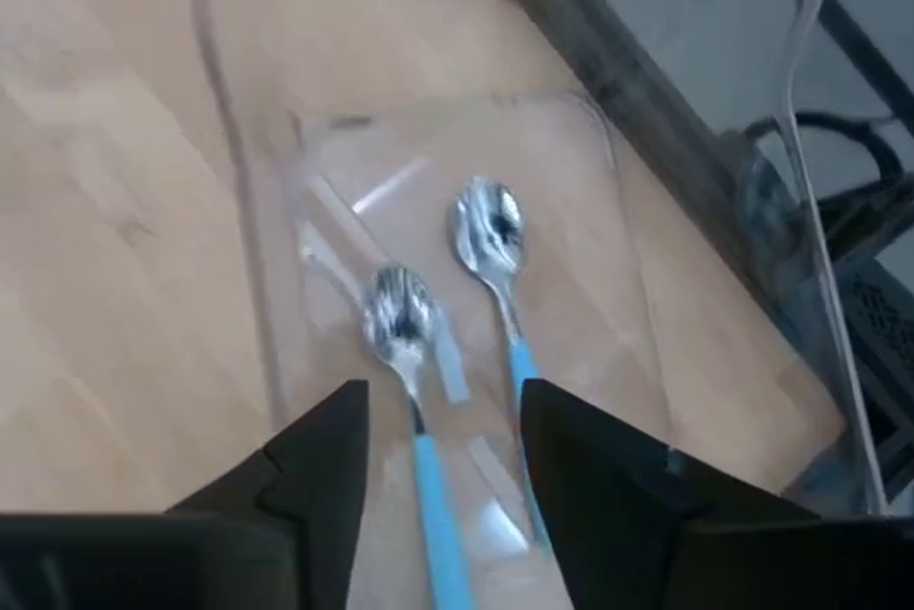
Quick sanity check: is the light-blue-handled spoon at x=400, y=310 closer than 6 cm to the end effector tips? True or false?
False
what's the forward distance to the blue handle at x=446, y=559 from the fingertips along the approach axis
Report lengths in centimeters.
7 cm
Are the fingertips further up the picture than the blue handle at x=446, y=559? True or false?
True
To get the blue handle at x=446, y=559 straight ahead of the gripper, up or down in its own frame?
Down
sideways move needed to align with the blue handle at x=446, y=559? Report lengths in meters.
Right 0.01 m
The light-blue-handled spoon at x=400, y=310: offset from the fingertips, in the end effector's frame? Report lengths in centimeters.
Left 1 cm, down 3 cm, forward 12 cm
